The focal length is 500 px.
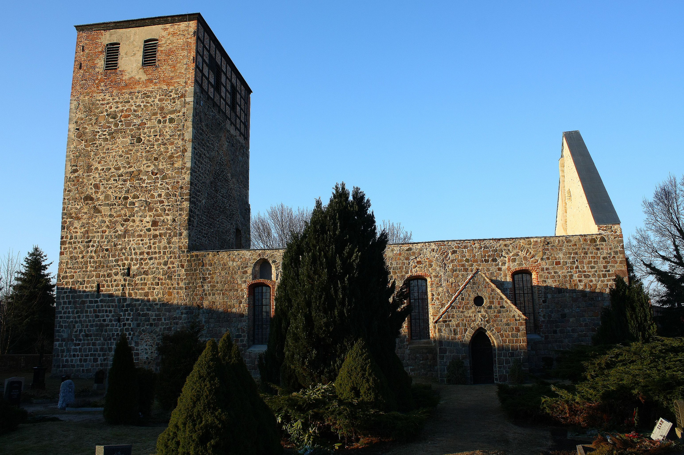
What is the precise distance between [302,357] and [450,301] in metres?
6.68

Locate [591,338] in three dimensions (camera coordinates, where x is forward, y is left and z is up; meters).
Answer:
(15.72, -7.81, -3.46)

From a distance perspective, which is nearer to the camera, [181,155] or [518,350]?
[518,350]

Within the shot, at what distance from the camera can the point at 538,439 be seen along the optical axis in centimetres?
927

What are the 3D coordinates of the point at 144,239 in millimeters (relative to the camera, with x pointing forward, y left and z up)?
(18469, 7265, -457)

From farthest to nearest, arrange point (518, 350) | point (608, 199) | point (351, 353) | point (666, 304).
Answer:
point (666, 304) > point (608, 199) > point (518, 350) > point (351, 353)

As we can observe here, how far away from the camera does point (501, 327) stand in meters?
14.4

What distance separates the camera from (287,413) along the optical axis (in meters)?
8.96

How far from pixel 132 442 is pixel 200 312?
342 inches

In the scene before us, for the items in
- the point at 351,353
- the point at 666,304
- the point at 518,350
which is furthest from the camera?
the point at 666,304

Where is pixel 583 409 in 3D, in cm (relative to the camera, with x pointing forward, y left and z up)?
(973, -467, -353)

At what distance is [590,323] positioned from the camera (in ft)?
52.2

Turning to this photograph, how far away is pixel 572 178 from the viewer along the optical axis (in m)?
19.8

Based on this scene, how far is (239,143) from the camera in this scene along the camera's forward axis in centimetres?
2336

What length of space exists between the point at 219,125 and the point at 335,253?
12809mm

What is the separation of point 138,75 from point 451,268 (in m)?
14.1

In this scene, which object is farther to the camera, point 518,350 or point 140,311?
point 140,311

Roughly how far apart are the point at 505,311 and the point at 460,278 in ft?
7.82

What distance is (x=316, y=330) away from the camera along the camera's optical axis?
10.0 metres

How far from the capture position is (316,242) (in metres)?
10.9

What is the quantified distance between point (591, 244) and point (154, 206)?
15318 mm

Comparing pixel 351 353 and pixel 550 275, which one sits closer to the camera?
pixel 351 353

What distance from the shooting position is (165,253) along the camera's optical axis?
18.3 m
